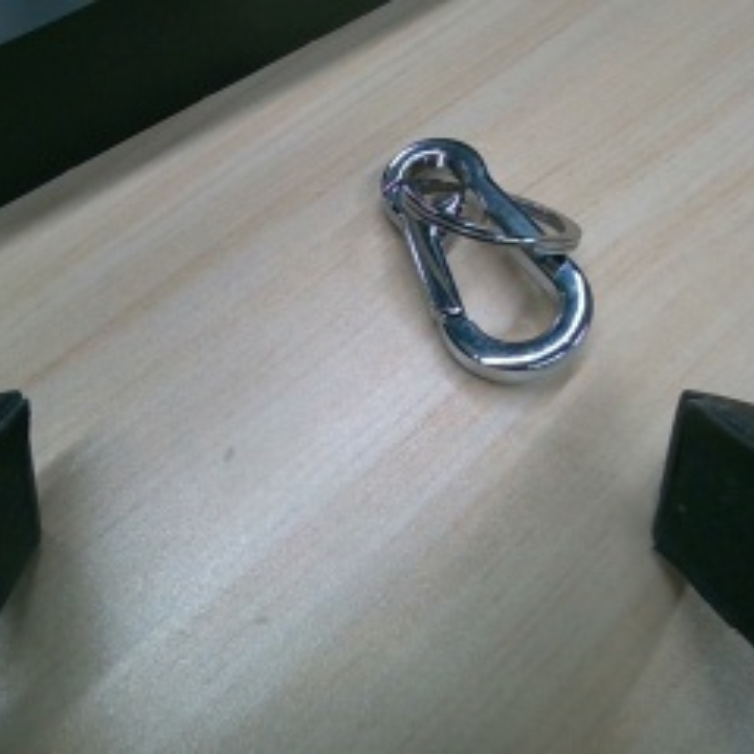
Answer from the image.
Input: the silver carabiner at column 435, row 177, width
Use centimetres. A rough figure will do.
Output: Something like 3 centimetres.
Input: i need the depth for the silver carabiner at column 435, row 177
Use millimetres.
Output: 125 millimetres or so.
